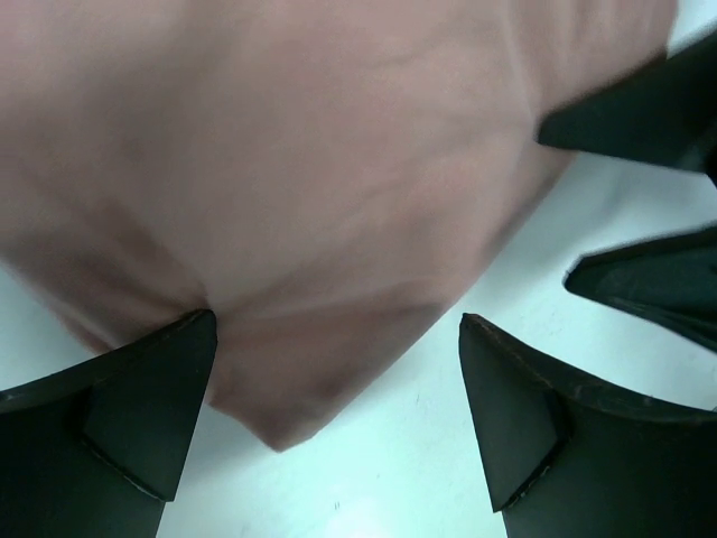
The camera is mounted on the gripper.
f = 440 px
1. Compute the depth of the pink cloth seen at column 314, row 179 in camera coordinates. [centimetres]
14.9 centimetres
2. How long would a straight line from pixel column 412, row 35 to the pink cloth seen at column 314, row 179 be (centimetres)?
6.0 centimetres
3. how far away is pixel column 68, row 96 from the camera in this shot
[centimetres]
11.1 centimetres
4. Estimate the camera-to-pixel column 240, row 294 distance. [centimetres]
15.2 centimetres
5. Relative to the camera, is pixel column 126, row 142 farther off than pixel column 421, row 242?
no
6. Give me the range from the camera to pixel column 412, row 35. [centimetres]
14.9 centimetres
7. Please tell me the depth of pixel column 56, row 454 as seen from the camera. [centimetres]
7.2 centimetres
